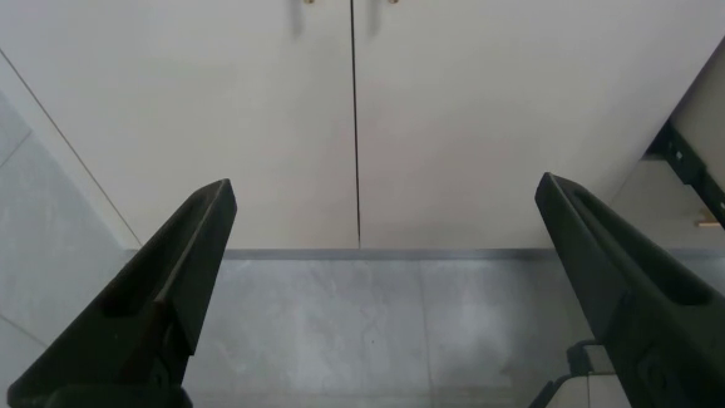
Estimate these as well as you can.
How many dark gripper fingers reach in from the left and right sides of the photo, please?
There are two dark gripper fingers.

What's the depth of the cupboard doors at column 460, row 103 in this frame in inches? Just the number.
20.6

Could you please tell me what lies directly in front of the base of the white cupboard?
A grey tiled floor

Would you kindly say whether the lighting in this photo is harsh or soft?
The lighting is soft and rather dim.

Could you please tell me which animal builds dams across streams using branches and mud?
Beavers build dams from branches and mud.

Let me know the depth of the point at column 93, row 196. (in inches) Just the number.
26.2

